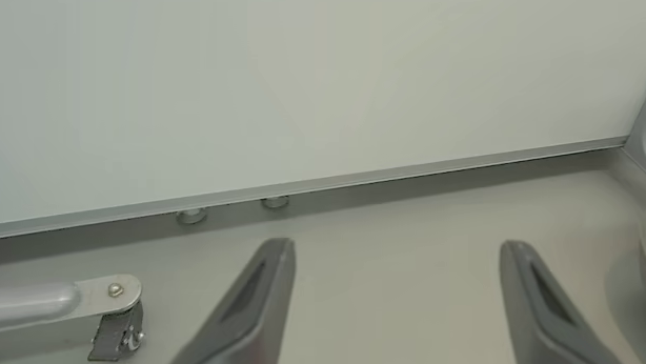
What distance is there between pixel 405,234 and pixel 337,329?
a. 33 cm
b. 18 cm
b. 18 cm
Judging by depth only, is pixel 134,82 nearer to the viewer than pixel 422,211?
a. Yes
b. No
a. Yes
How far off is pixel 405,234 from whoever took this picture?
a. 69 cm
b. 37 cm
a. 69 cm
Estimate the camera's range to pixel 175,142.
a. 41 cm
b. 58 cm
b. 58 cm
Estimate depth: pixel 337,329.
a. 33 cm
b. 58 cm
b. 58 cm
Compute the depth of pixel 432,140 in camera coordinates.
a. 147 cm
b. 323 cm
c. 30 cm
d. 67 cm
d. 67 cm
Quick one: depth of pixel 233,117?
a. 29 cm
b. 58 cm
b. 58 cm
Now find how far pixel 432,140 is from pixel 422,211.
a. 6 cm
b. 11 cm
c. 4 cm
b. 11 cm
